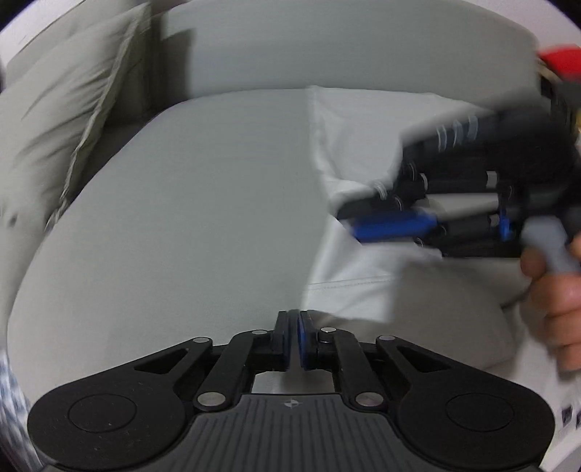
How far does the camera sit from the spot at pixel column 125, row 110, in metres? Leave out the unit.
0.464
Relative to the camera, is the spot at pixel column 271, row 125 farther off than the spot at pixel column 138, row 135?
no
Is the spot at pixel column 263, row 242 at less than 0.1 m from the camera?
no
depth from camera for the spot at pixel column 271, row 338
Give it in metres. Leave out the unit.
0.103
Based on this photo, what's the distance between the spot at pixel column 125, row 110 and the spot at pixel column 263, row 242, in metres? Leave out the unit.
0.533
Say whether the spot at pixel column 280, row 127 is located less than 0.75 m from the camera that shot this.
yes
Give an estimate of the distance between the spot at pixel column 280, row 127 and the spot at pixel column 271, row 338. Give it in metres. Leave out the unit.
0.307
From where this photo was taken, how far away is the spot at pixel column 466, row 306, in metres? Leave out the unit.
0.144
